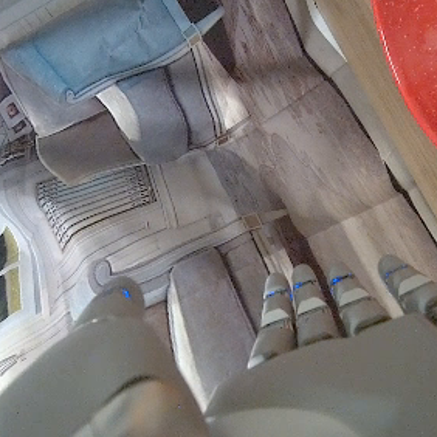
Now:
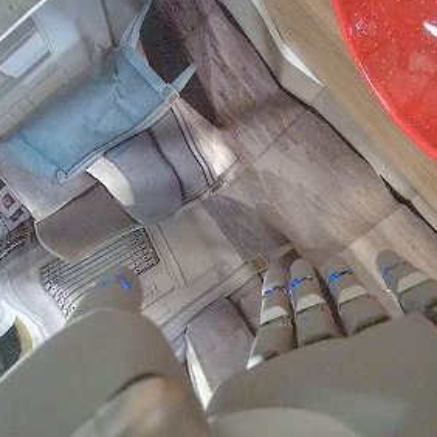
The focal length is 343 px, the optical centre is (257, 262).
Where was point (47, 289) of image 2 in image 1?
[41, 204]
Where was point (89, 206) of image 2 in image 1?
[93, 133]
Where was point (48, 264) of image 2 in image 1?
[45, 181]
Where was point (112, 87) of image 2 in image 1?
[135, 15]
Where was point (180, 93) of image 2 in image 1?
[203, 36]
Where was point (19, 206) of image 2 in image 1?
[22, 118]
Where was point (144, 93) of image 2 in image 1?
[167, 28]
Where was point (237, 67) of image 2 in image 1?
[265, 22]
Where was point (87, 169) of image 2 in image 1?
[97, 95]
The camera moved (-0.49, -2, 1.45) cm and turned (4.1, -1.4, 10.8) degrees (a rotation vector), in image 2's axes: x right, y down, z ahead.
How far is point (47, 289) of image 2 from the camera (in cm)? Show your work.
Match in image 1: (41, 204)
Lens distortion: small, but non-square pixels can throw off triangulation
Depth ≈ 56.8 cm
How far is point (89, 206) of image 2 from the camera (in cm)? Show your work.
Match in image 1: (93, 133)
Lens distortion: small, but non-square pixels can throw off triangulation
Depth ≈ 67.4 cm
